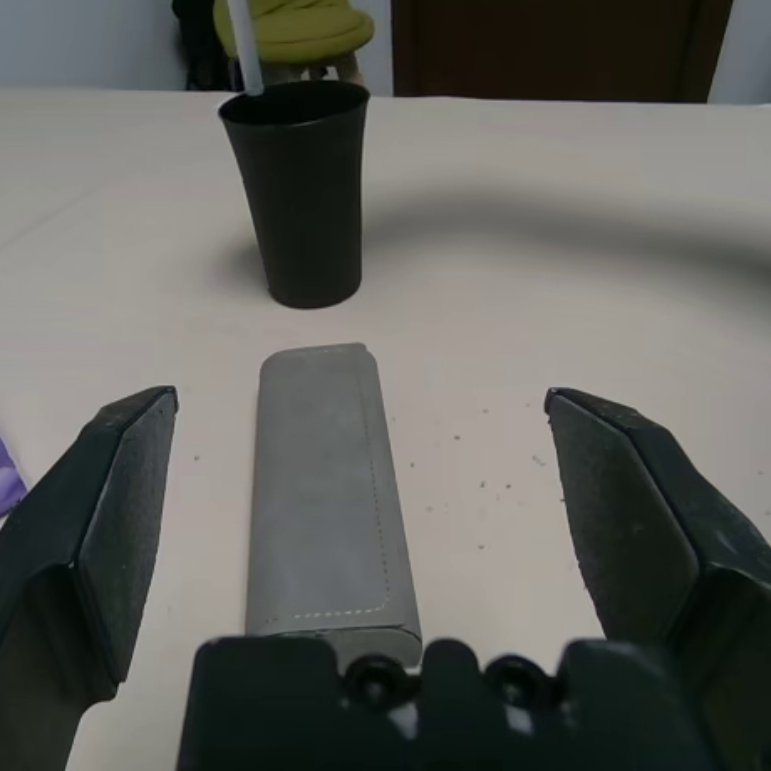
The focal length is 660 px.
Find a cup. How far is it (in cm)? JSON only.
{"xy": [299, 133], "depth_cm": 32.3}
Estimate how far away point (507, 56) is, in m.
2.183
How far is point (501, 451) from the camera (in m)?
0.293
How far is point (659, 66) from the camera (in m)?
1.997
